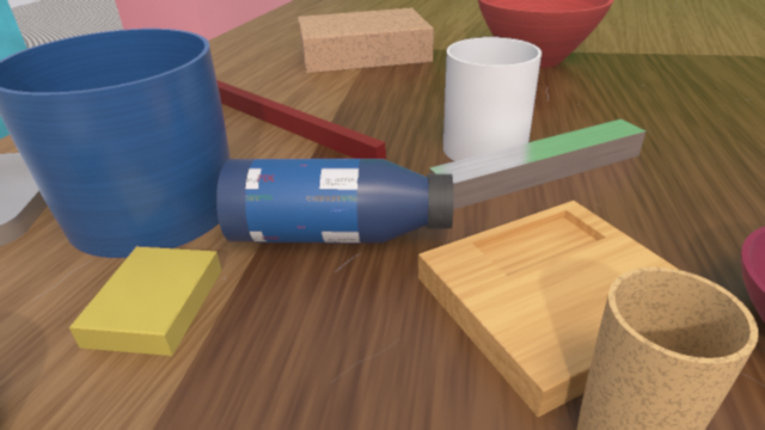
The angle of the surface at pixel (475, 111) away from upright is 0°.
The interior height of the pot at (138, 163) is 9.3cm.
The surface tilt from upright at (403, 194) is 40°.
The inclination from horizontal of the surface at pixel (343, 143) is 90°.
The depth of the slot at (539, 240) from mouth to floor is 0.5cm.
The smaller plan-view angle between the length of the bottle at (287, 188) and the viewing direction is 86°.
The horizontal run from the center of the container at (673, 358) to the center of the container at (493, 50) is 23.6cm.
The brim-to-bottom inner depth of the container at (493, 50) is 6.6cm.
